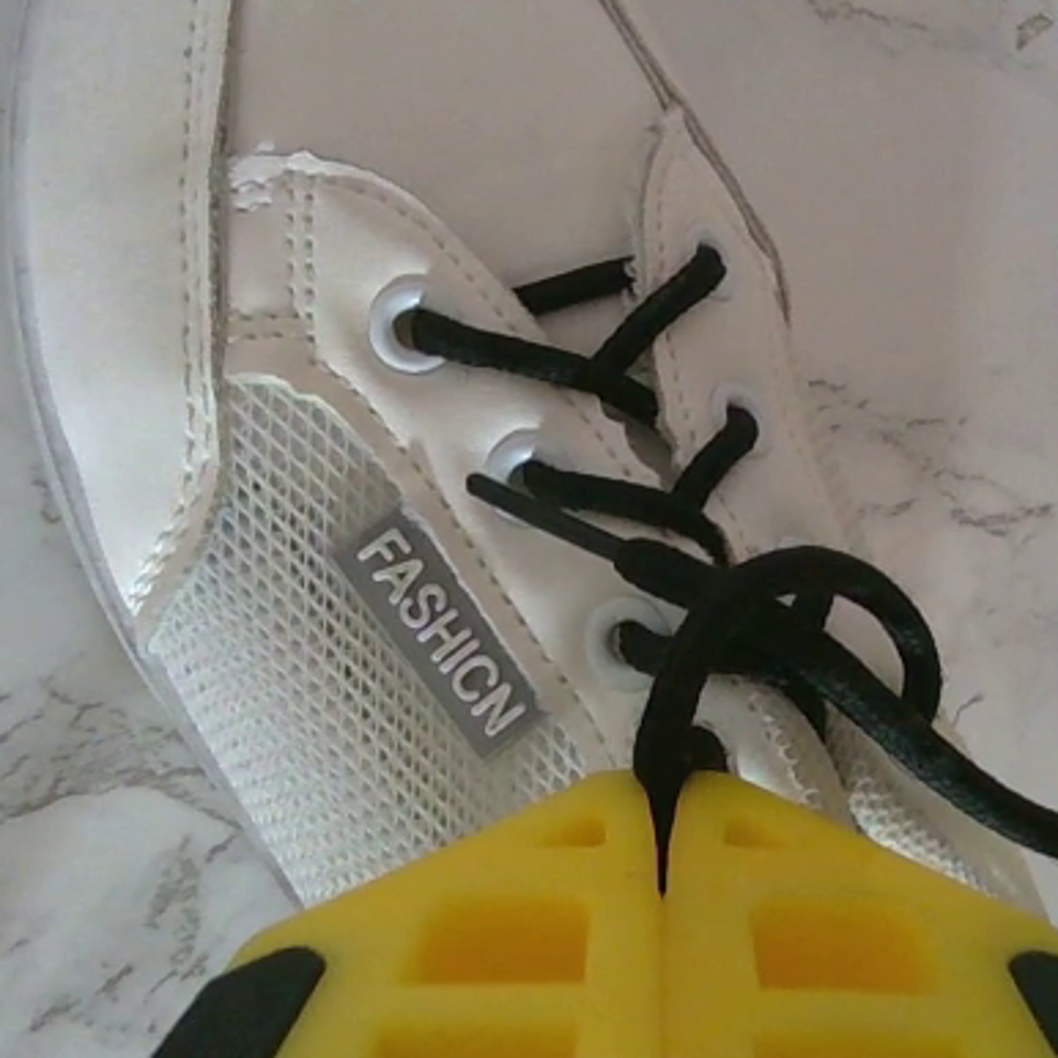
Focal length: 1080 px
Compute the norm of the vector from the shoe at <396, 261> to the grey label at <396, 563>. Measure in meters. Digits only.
0.031
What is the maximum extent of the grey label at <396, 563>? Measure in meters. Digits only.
0.026
